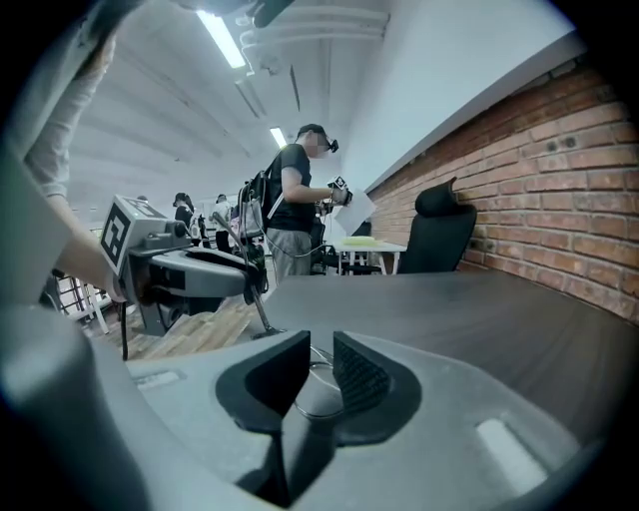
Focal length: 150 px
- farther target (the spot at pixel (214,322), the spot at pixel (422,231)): spot at pixel (214,322)
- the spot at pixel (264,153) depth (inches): 155.5
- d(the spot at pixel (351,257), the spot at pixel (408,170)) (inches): 34.6
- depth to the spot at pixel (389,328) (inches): 7.4
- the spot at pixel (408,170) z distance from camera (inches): 41.1
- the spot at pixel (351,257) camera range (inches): 43.2
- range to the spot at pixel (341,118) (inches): 92.6
